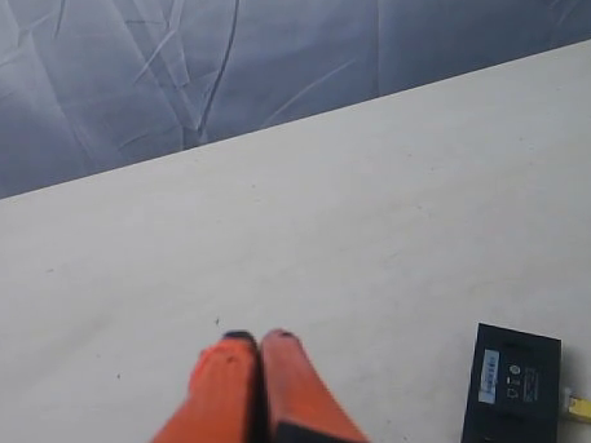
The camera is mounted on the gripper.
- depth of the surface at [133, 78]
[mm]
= 768
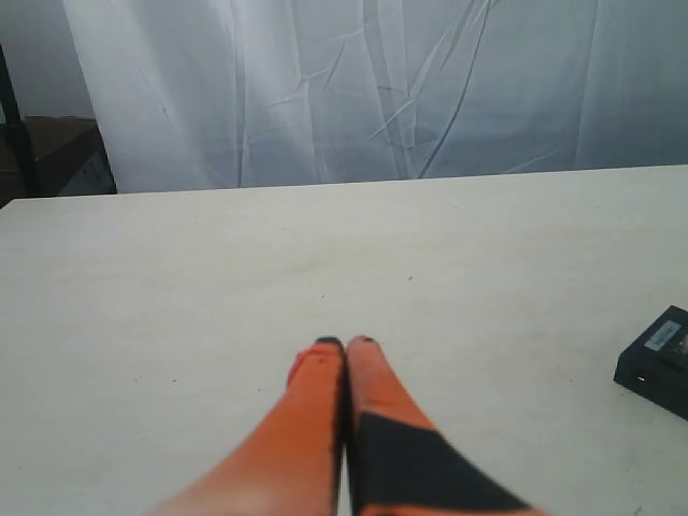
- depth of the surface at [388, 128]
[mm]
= 831
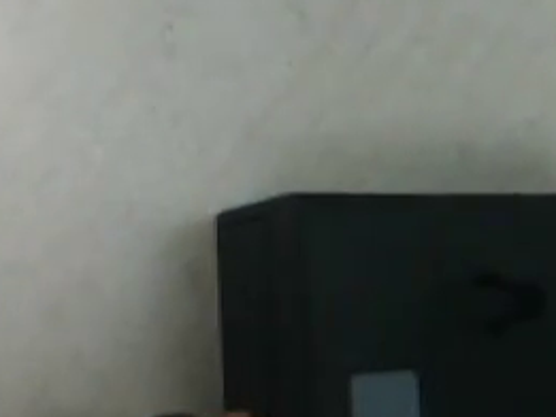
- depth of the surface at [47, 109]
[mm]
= 136
